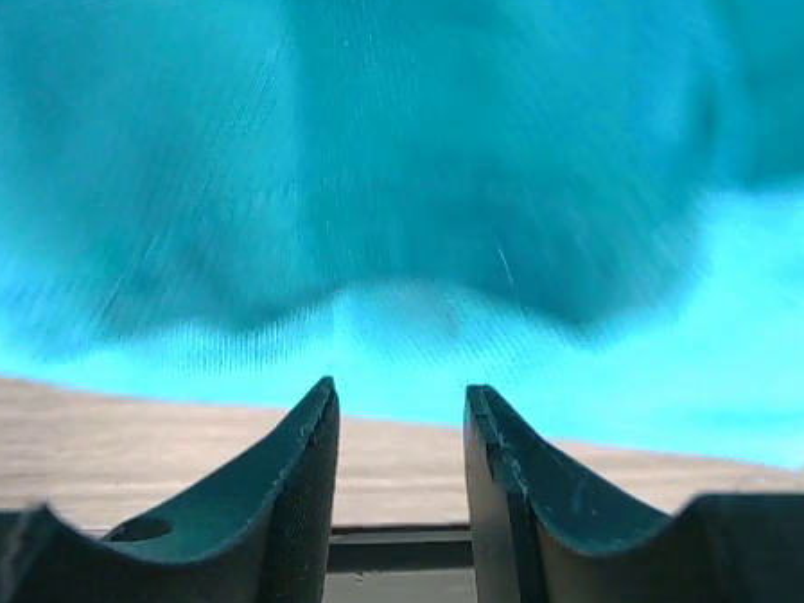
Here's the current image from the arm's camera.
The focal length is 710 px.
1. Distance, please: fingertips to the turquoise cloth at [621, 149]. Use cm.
That's about 6.6cm.
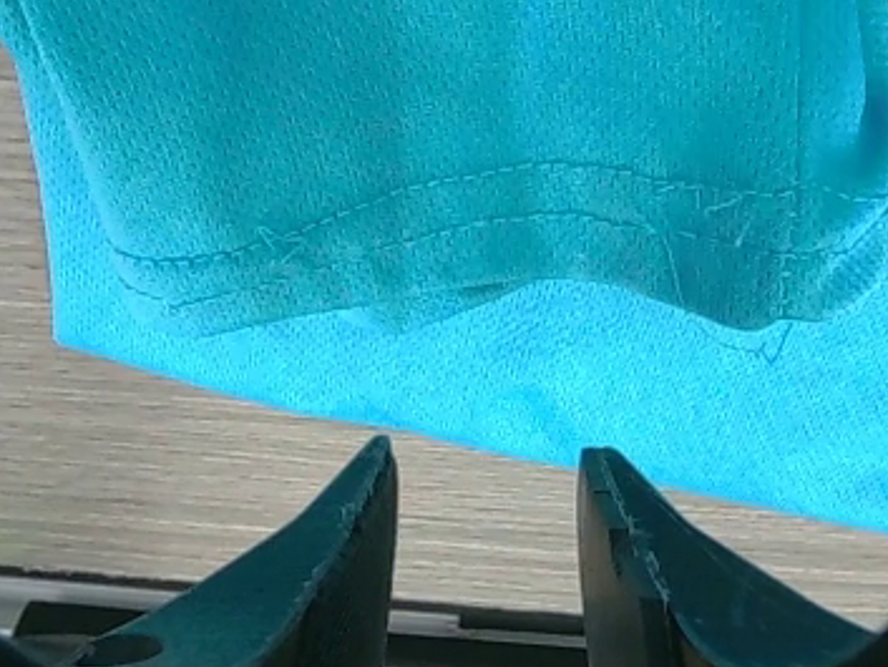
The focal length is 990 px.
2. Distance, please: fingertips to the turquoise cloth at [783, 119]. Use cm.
That's about 6.6cm.
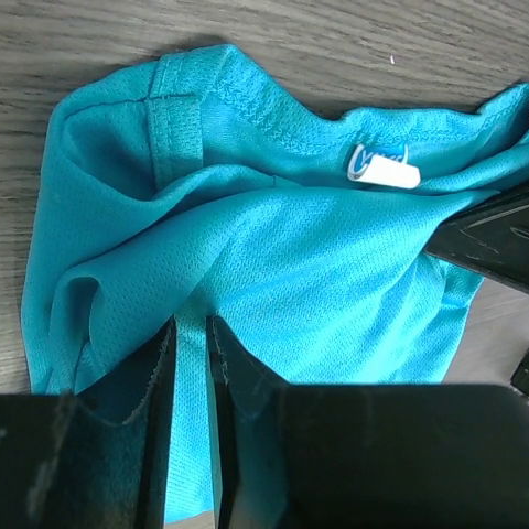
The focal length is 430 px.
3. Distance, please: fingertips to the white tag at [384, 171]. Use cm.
That's about 8.6cm.
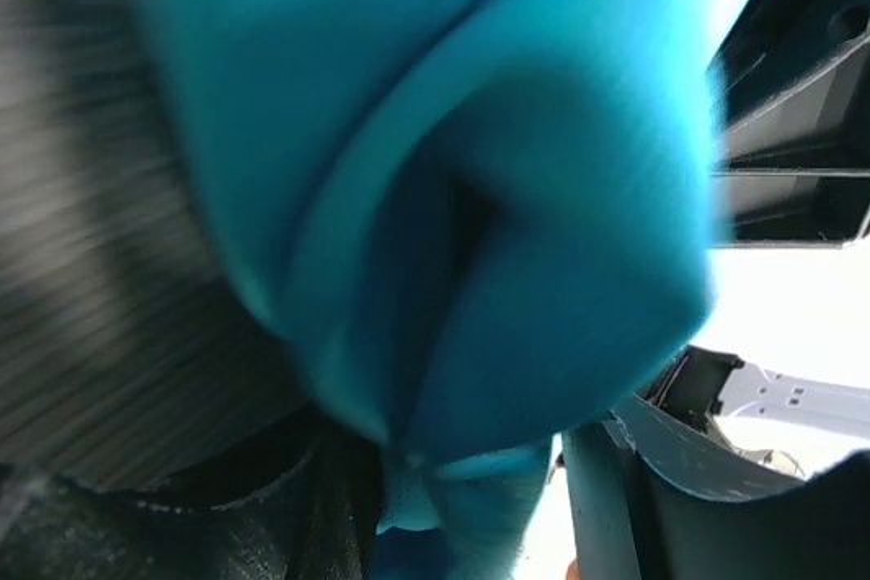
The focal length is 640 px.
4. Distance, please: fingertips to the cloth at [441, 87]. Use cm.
That's about 8.7cm.
